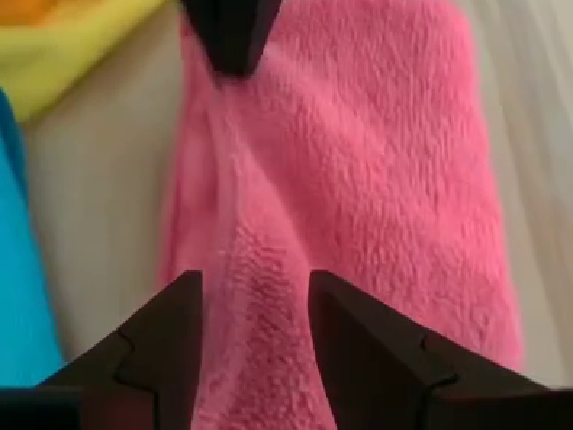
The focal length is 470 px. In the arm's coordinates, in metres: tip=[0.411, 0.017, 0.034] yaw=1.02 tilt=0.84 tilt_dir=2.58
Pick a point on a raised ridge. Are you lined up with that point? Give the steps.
Raised ridge: pixel (225, 191)
Spot straight below the gripper: (262, 300)
Gap right in the picture ≈ -0.009 m
Gap up in the picture ≈ 0.028 m
Picture right, in the arm's axes = (cos(yaw), sin(yaw)) = (cos(1.02), sin(1.02)) = (0.523, 0.852)
Picture up, in the arm's axes = (-sin(yaw), cos(yaw)) = (-0.852, 0.523)
Move = gap right × picture right + gap up × picture up = -0.009 × (0.523, 0.852) + 0.028 × (-0.852, 0.523) = (-0.029, 0.007) m
Target = tip + move = (0.411, 0.017) + (-0.029, 0.007) = (0.382, 0.024) m
Distance to move = √((-0.029)² + 0.007²) = 0.030 m
Lined up (within 0.02 m)? 0.030 ≥ 0.02, so no
